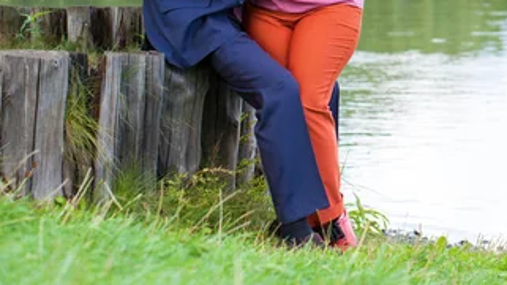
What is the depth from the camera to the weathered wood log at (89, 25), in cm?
718.8
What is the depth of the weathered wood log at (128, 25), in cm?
716.4
